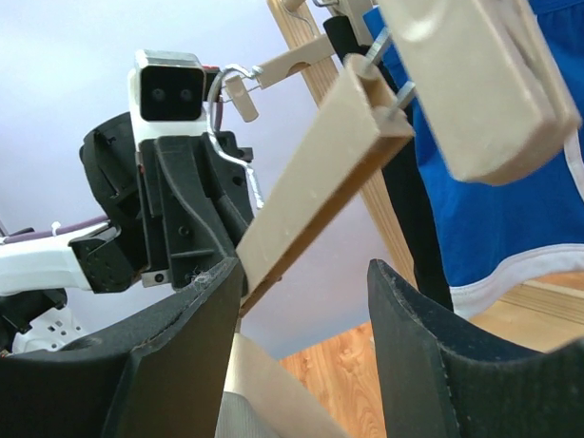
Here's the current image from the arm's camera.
Q: Give the straight-line distance between the clip at (499,107) and the tool tip.
A: Close to 97 millimeters.
